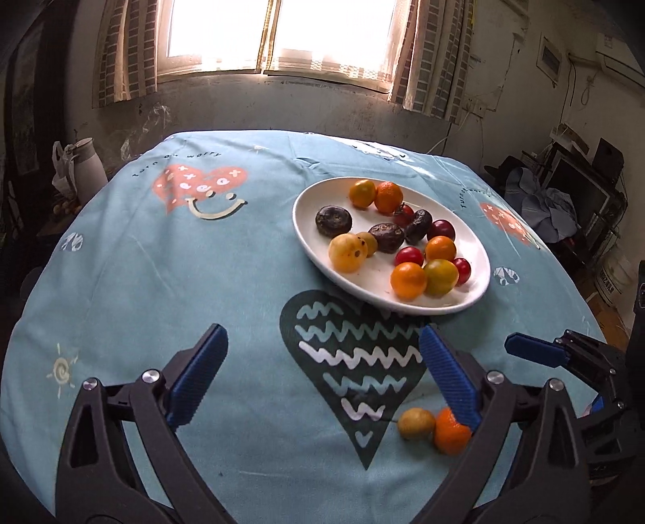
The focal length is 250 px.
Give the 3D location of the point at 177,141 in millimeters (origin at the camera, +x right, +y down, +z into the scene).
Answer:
(-335, -263, 456)

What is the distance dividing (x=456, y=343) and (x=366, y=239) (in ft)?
0.478

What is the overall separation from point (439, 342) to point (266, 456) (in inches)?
5.25

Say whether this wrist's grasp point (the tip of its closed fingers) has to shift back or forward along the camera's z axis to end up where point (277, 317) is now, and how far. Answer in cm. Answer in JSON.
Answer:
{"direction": "forward", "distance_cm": 7.5}

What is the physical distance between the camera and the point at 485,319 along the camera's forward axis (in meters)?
0.233

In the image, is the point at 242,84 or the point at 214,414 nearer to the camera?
the point at 214,414

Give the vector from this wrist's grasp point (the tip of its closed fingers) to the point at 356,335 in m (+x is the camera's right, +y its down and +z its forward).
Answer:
(0.029, 0.033, 0.071)

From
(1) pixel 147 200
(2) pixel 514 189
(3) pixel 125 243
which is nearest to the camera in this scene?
(3) pixel 125 243

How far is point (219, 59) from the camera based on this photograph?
704 mm

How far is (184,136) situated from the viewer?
0.488 m

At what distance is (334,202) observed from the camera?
0.343 metres

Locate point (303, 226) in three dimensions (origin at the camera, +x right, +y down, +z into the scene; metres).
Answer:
(-0.021, -0.032, 0.276)

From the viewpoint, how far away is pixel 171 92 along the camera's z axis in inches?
29.39

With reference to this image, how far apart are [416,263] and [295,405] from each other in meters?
0.180

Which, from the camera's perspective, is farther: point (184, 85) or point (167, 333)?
point (184, 85)

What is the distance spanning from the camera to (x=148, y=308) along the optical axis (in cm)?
17.7

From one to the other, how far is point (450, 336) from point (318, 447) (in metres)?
0.164

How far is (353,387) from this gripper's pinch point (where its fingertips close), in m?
0.082

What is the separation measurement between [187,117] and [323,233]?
0.997 metres

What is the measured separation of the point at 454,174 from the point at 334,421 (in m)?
0.605

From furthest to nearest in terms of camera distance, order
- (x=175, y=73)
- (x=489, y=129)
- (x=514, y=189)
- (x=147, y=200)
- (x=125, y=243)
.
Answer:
1. (x=489, y=129)
2. (x=514, y=189)
3. (x=175, y=73)
4. (x=147, y=200)
5. (x=125, y=243)

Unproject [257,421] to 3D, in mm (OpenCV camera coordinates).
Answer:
(-45, 115, 139)

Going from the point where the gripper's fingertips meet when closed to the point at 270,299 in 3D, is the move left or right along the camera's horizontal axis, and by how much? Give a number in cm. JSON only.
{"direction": "left", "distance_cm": 4.6}

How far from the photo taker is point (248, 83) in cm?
80.7

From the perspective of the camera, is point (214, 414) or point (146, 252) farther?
point (146, 252)

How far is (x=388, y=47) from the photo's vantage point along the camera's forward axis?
0.756 meters

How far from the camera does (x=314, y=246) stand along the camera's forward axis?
0.871 feet
